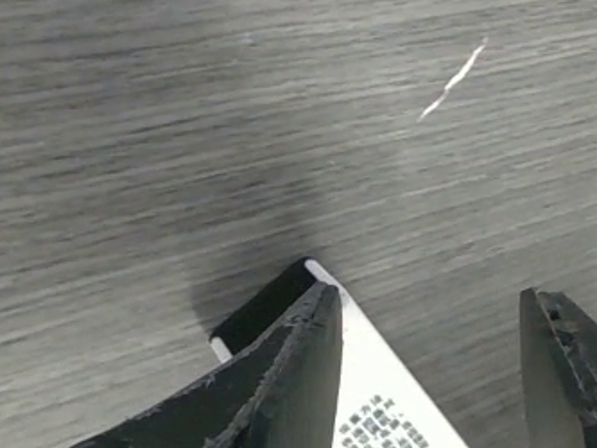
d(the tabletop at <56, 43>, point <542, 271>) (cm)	13.7
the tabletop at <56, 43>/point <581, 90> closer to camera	tabletop at <56, 43>
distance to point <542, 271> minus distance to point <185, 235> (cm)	4.2
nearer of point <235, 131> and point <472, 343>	point <235, 131>
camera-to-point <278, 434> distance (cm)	9.0
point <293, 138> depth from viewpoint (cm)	17.4
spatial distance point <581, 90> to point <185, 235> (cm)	10.9
